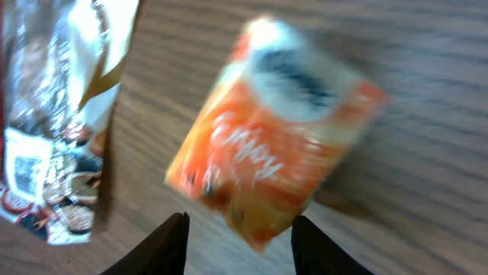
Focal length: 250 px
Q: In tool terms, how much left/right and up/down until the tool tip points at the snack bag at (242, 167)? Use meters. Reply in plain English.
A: To line the gripper up with the snack bag at (242, 167), it should move 0.00 metres right and 0.03 metres up.
